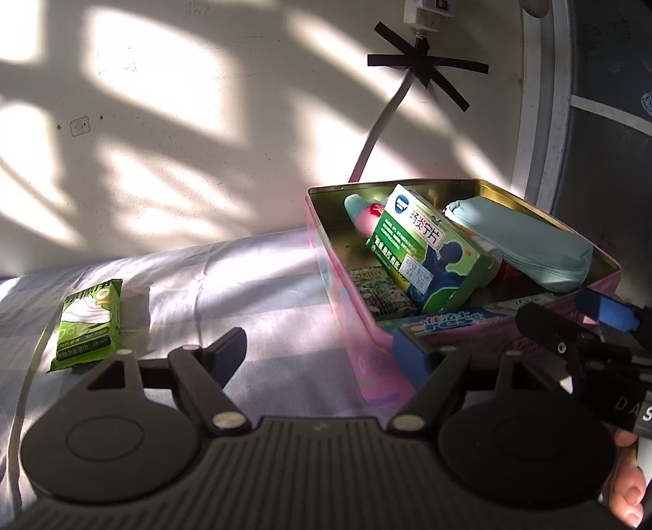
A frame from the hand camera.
<question>What distance is the surface at <261, 380> from the camera at in meters? Digits only.</question>
<answer>0.221</answer>
<question>depth check: the surface at <114, 379> beyond the surface at <387, 252>?</question>
<answer>no</answer>
<question>Could you estimate how far the surface at <296, 321> is from the camera in meters? Digits only.</question>
<answer>0.280</answer>
<question>Say the depth of the surface at <491, 175>. Measure in meters. Digits only.</question>
<answer>0.508</answer>
<question>In the actual world, the surface at <387, 252> is how far from the surface at <491, 175> in meters? Digits only.</question>
<answer>0.372</answer>
